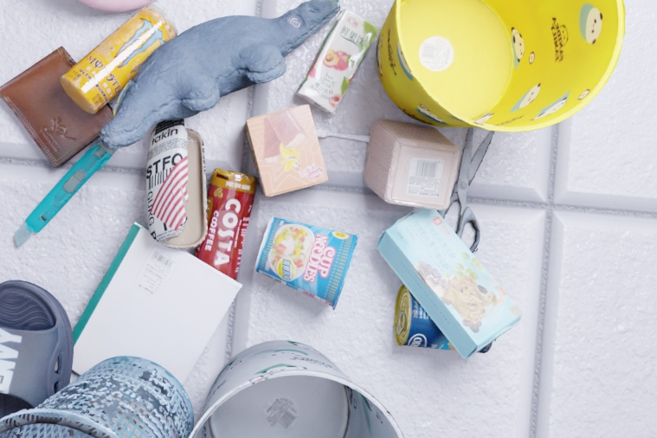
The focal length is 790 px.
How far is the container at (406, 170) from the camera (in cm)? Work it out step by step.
Endpoints: (365, 156), (458, 172)
Actual size ≈ 11.3 cm
Size in pixels = √((458 − 365)² + (172 − 156)²) = 94 px
Distance from the camera = focal length × actual size / size in pixels = 790 × 11.3 / 94 = 95.0 cm
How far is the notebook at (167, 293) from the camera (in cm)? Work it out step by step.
Endpoints: (151, 236), (74, 372)
Actual size ≈ 18.8 cm
Size in pixels = √((151 − 74)² + (372 − 236)²) = 156 px
Distance from the camera = focal length × actual size / size in pixels = 790 × 18.8 / 156 = 95.2 cm
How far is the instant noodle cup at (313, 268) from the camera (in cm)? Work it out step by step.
Endpoints: (260, 244), (347, 272)
Actual size ≈ 11.1 cm
Size in pixels = √((347 − 260)² + (272 − 244)²) = 91 px
Distance from the camera = focal length × actual size / size in pixels = 790 × 11.1 / 91 = 96.4 cm
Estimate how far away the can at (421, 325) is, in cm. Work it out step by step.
Endpoints: (400, 286), (451, 350)
Actual size ≈ 10.1 cm
Size in pixels = √((451 − 400)² + (350 − 286)²) = 82 px
Distance from the camera = focal length × actual size / size in pixels = 790 × 10.1 / 82 = 97.3 cm
